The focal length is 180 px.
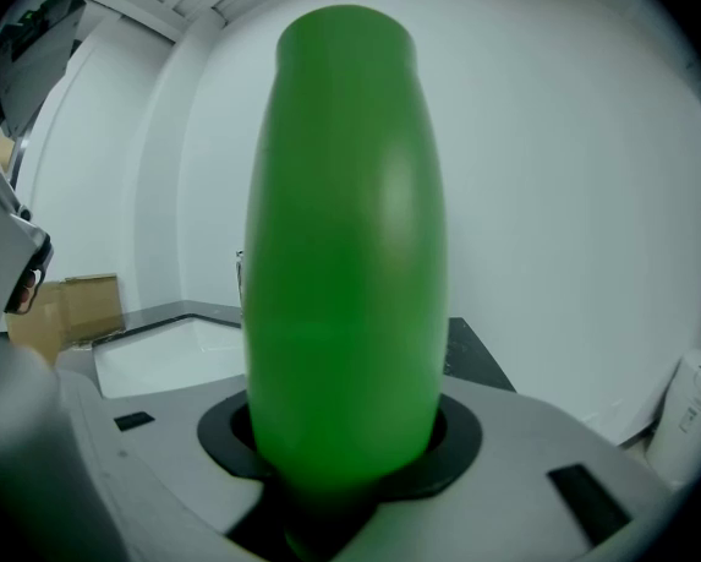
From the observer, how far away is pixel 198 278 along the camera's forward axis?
0.591 metres

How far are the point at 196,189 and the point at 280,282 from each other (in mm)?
858

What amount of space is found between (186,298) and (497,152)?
3.772ft

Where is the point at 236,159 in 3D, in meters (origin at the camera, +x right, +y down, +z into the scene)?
(-0.372, -0.397, 0.473)

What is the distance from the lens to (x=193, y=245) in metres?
0.580

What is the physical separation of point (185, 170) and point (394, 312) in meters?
1.032

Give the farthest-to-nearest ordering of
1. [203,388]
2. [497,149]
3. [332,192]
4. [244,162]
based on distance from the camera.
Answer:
1. [244,162]
2. [497,149]
3. [203,388]
4. [332,192]

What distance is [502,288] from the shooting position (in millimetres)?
328

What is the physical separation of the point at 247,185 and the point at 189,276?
47.4 cm

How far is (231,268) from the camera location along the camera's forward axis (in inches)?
20.80

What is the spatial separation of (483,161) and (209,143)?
0.911 meters

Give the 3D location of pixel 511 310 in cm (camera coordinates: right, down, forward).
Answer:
(34.6, 6.6, 32.5)

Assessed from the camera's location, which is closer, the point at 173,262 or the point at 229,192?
the point at 229,192

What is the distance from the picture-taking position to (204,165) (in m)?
0.520

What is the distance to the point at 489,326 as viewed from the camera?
34.3cm

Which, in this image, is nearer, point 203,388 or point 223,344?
point 203,388

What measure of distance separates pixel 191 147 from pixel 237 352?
91.4 centimetres

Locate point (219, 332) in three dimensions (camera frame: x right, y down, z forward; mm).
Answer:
(-318, 129, 385)

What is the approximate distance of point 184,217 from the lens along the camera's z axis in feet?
1.921

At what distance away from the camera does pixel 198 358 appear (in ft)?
0.902

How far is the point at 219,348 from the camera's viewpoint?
0.315 metres

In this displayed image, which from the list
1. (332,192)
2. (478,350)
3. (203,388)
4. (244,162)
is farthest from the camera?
(244,162)

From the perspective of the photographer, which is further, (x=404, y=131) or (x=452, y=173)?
(x=452, y=173)
